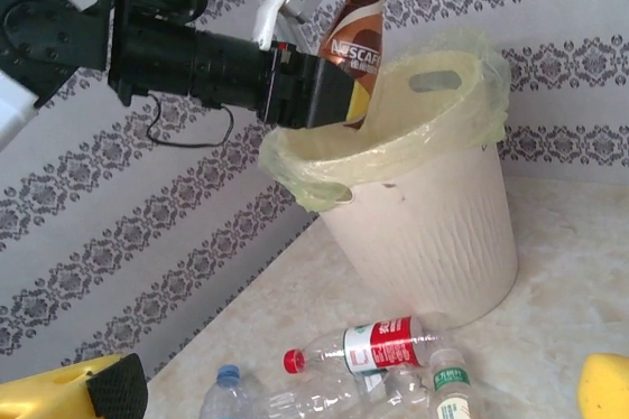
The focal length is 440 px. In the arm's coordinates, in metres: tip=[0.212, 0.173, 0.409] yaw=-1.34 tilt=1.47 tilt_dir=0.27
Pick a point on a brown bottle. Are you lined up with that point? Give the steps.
Brown bottle: at (350, 45)
Going straight down, the gripper lands: below the image
Offset right in the image: about -0.007 m
Offset up in the image: about 0.341 m
Image right, in the arm's axes = (cos(yaw), sin(yaw)) = (cos(-1.34), sin(-1.34)) = (0.229, -0.973)
Image up, in the arm's axes = (-sin(yaw), cos(yaw)) = (0.973, 0.229)
Move = offset right * image right + offset up * image up = -0.007 * (0.229, -0.973) + 0.341 * (0.973, 0.229) = (0.330, 0.085) m
Goal = tip + move = (0.212, 0.173) + (0.330, 0.085) = (0.542, 0.258) m
Distance to move = sqrt(0.330^2 + 0.085^2) = 0.341 m
Lined up (within 0.02 m)? 0.341 >= 0.02, so no
